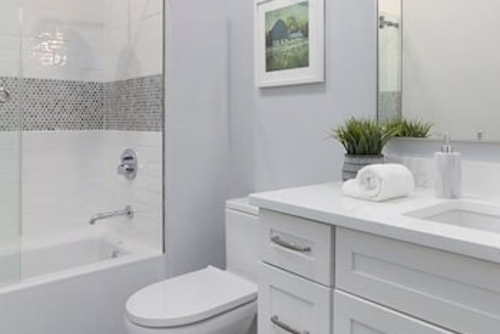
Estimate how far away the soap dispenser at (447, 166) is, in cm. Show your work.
Edges: (447, 135), (447, 199)
Physical size ≈ 19.2 cm
Size in the image = 199 − 135 = 64 px
Focal length ≈ 430 px
Depth = focal length × physical size / size in the image = 430 × 19.2 / 64 = 129.0 cm
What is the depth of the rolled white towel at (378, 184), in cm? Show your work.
Edges: (341, 185), (414, 180)
Physical size ≈ 21.3 cm
Size in the image = √((414 − 341)² + (185 − 180)²) = 73 px
Depth = focal length × physical size / size in the image = 430 × 21.3 / 73 = 125.5 cm
